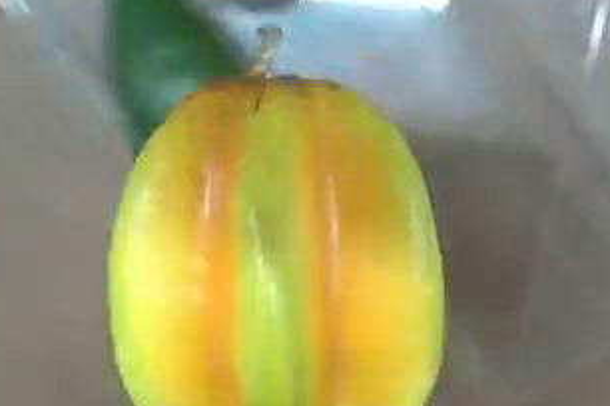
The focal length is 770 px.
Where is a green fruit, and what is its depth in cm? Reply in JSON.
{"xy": [168, 50], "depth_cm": 29.4}
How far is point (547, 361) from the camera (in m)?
0.392
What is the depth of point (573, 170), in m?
0.369
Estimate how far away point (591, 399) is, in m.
0.395
